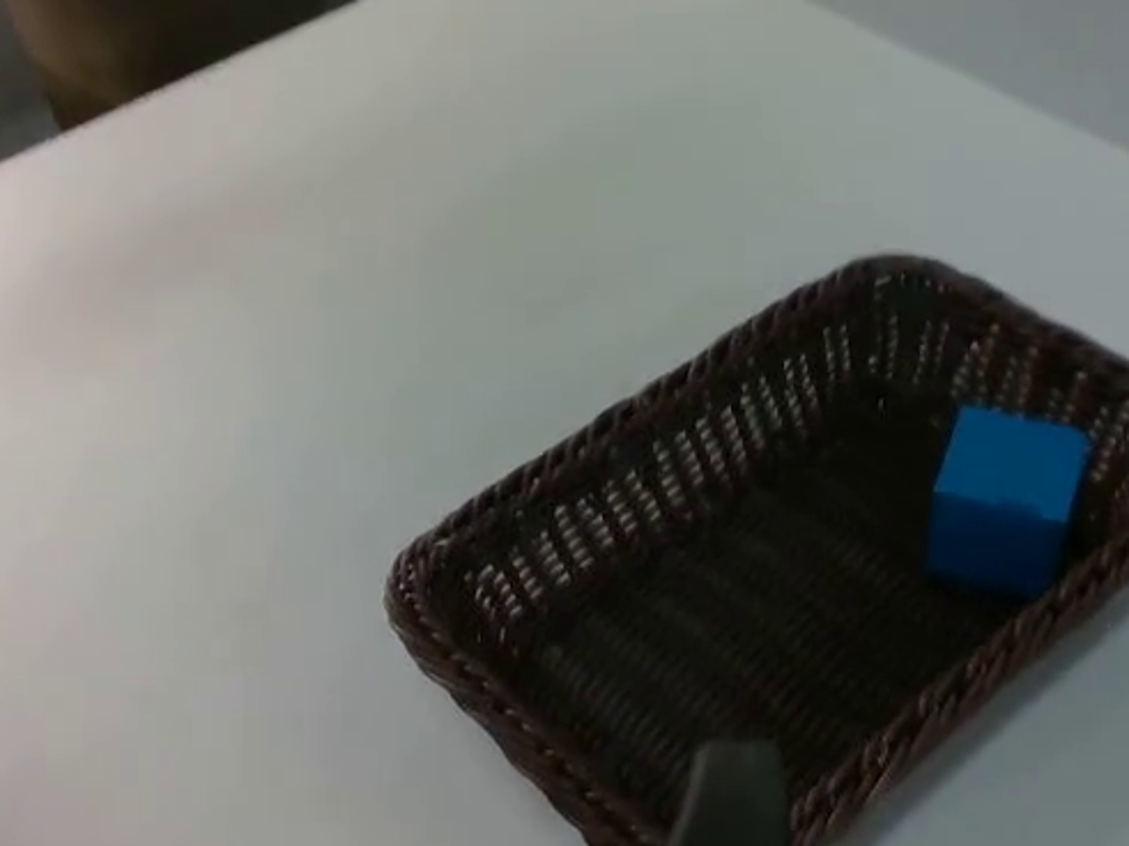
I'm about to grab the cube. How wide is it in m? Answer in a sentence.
The true width of the cube is 0.052 m.
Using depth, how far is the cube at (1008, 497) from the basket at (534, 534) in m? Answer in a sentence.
The real-world distance between the cube and the basket is approximately 0.186 m.
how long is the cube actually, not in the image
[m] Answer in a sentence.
Based on the photo, the length of the cube is estimated at 0.073 m.
